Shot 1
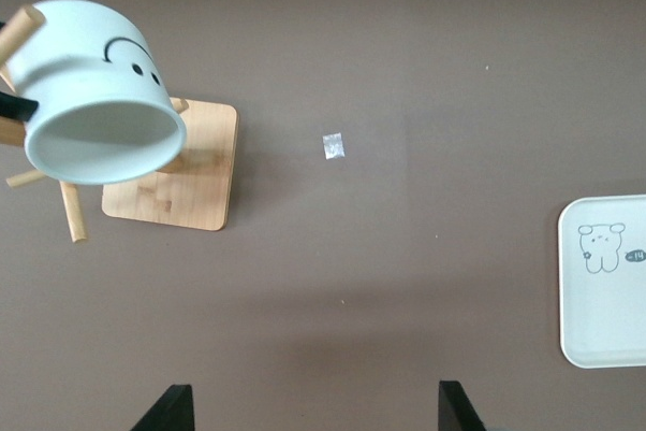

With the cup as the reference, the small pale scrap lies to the right in the picture.
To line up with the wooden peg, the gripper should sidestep left.
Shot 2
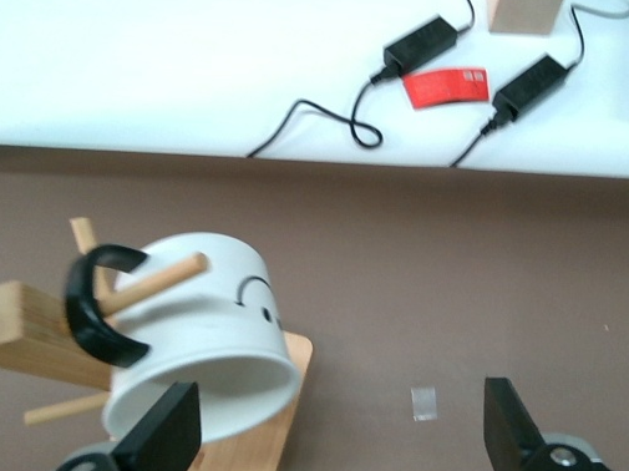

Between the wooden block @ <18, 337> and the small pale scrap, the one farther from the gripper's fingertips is the small pale scrap.
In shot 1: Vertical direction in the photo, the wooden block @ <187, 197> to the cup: up.
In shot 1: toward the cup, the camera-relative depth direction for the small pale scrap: closer
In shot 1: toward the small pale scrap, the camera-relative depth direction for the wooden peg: farther
